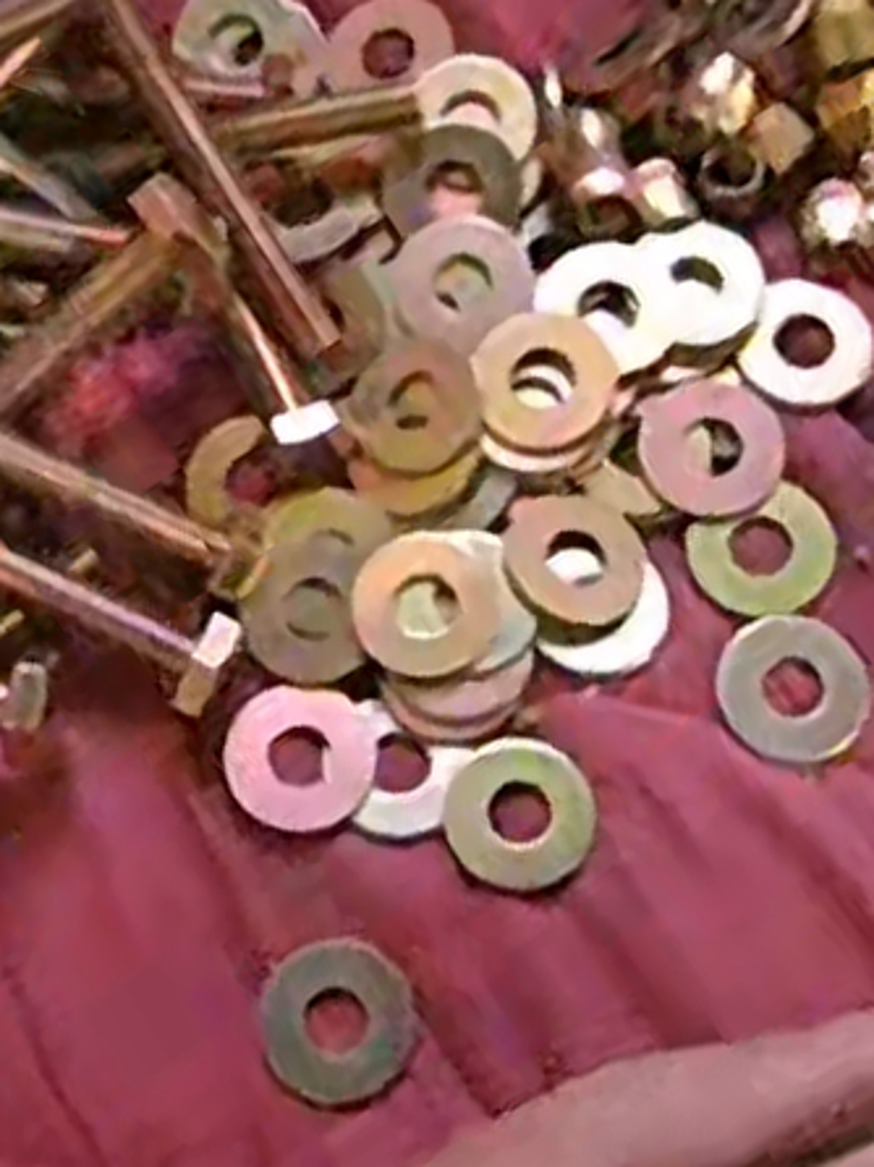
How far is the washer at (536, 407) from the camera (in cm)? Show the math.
Endpoints: (472, 371), (619, 371)
Physical size ≈ 2.5 cm
Size in the image = 619 - 472 = 147 px
Focal length ≈ 1780 px
Depth = focal length · physical size / size in the image = 1780 · 2.5 / 147 = 30.3 cm
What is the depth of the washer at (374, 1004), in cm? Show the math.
Endpoints: (337, 936), (335, 1109)
Physical size ≈ 2.8 cm
Size in the image = √((337 - 335)² + (1109 - 936)²) = 173 px
Depth = focal length · physical size / size in the image = 1780 · 2.8 / 173 = 28.8 cm
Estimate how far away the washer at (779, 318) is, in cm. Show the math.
Endpoints: (736, 356), (873, 356)
Physical size ≈ 2.5 cm
Size in the image = 873 - 736 = 137 px
Depth = focal length · physical size / size in the image = 1780 · 2.5 / 137 = 32.5 cm
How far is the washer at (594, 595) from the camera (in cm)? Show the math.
Endpoints: (502, 559), (645, 559)
Physical size ≈ 2.4 cm
Size in the image = 645 - 502 = 143 px
Depth = focal length · physical size / size in the image = 1780 · 2.4 / 143 = 29.9 cm
